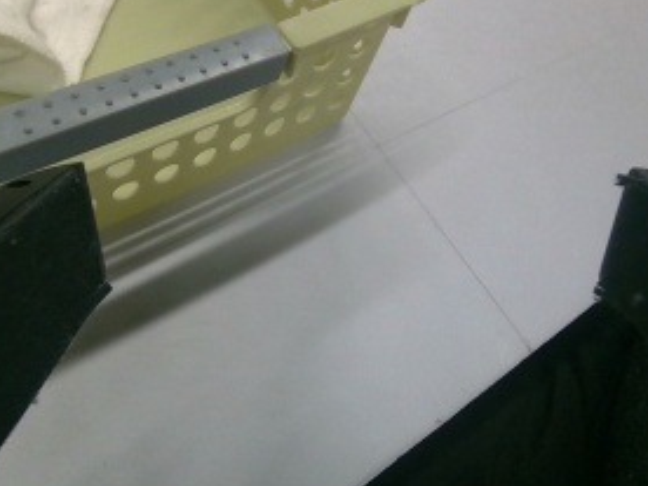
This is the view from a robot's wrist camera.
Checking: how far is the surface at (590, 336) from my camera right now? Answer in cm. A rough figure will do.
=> roughly 22 cm
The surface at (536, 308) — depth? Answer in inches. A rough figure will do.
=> roughly 8 in
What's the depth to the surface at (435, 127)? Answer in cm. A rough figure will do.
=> roughly 24 cm
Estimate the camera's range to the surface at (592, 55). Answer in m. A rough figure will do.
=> roughly 0.29 m
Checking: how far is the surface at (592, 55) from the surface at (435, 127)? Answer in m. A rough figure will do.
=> roughly 0.12 m
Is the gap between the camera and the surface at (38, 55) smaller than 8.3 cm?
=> no
